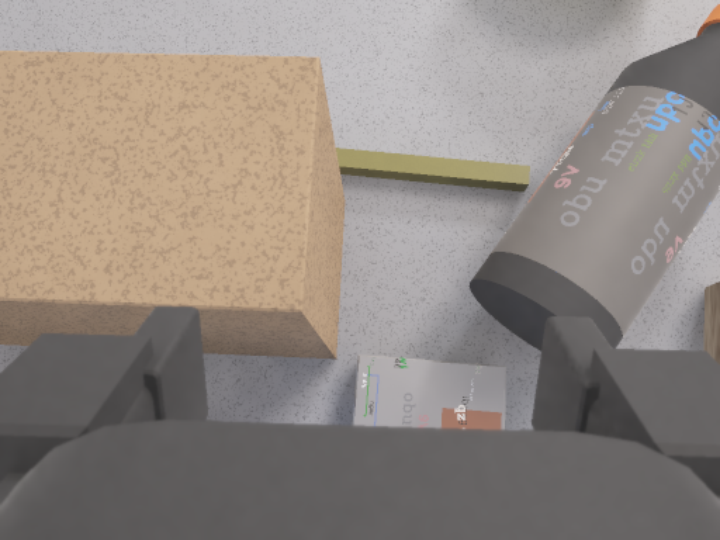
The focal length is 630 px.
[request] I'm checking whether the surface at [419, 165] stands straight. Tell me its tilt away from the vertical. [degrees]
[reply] 90°
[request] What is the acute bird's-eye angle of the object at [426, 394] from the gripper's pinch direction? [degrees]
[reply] 3°
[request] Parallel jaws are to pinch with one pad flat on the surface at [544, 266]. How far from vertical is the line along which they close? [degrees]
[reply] 22°
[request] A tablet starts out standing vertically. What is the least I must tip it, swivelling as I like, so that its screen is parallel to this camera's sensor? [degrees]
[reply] 76°
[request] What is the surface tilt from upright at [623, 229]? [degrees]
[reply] 82°
